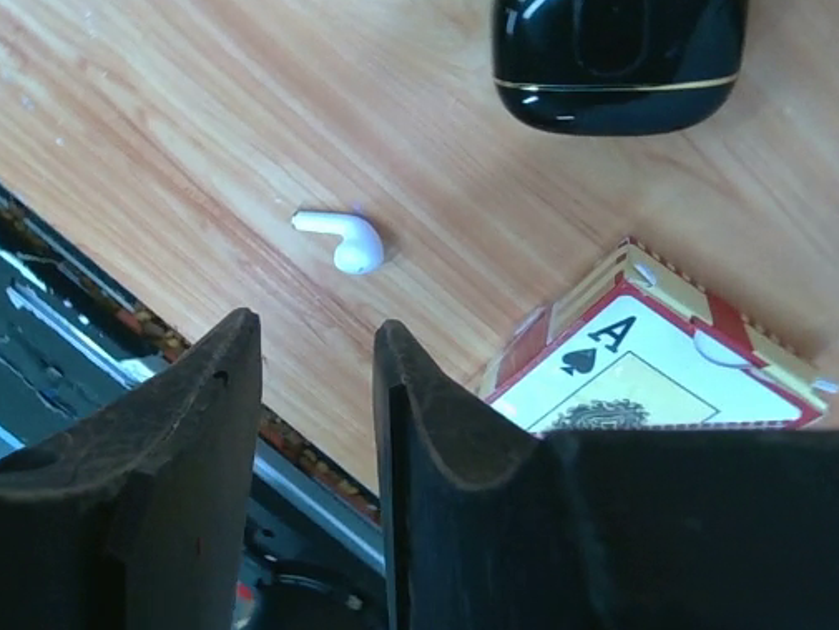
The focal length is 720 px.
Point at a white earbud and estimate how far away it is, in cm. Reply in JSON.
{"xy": [358, 256], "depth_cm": 22.4}
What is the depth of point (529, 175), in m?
0.199
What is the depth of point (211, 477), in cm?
9.7
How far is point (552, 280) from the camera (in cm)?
21.5
